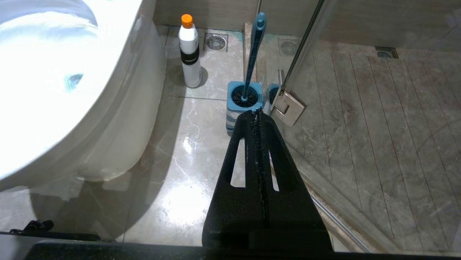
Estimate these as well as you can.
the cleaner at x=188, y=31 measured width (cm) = 5.5
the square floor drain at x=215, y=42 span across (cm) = 9.4
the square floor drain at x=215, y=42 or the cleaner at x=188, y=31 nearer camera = cleaner
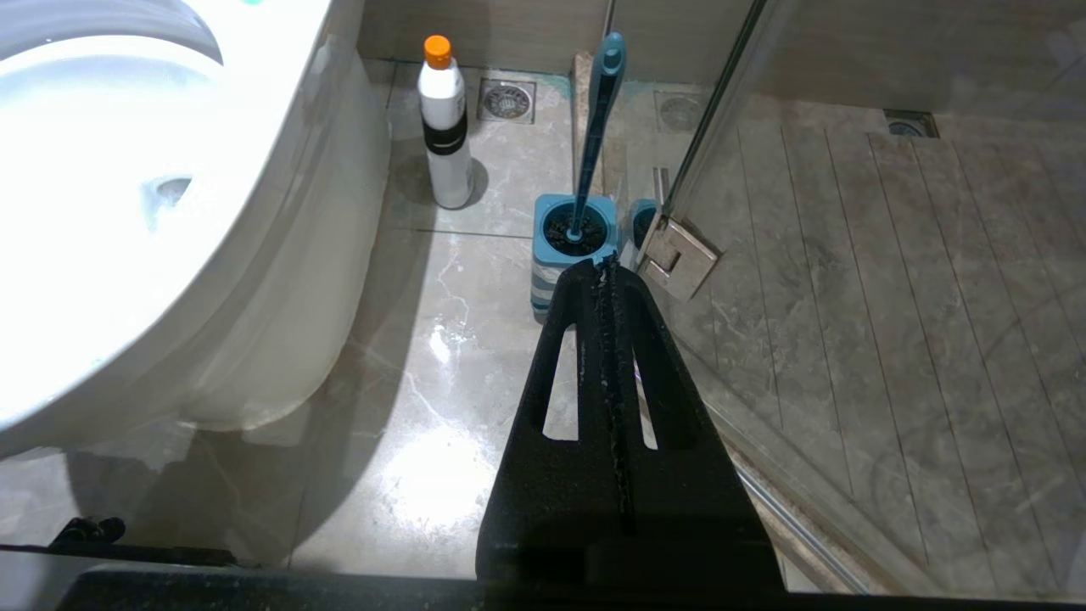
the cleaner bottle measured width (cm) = 5.6
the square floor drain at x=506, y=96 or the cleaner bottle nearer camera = cleaner bottle
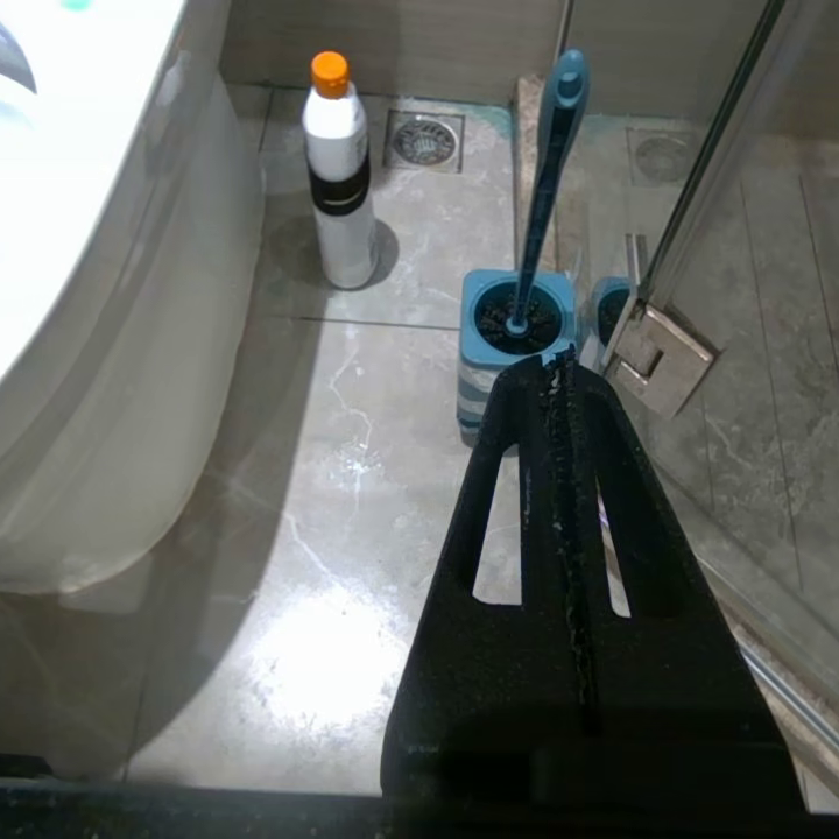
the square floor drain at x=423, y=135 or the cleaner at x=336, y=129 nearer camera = cleaner
